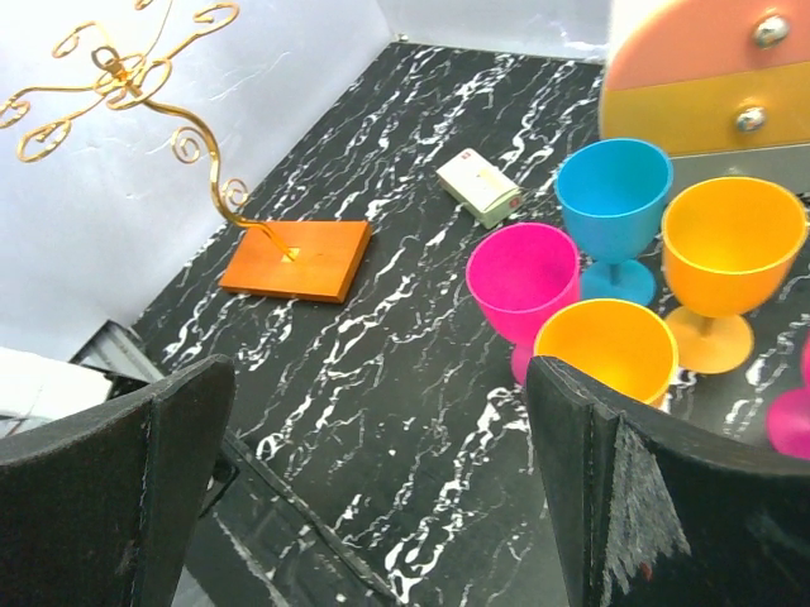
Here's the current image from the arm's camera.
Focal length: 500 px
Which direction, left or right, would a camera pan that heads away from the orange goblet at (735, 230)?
left
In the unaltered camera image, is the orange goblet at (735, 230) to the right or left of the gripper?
right
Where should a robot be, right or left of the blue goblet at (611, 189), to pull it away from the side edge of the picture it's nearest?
left
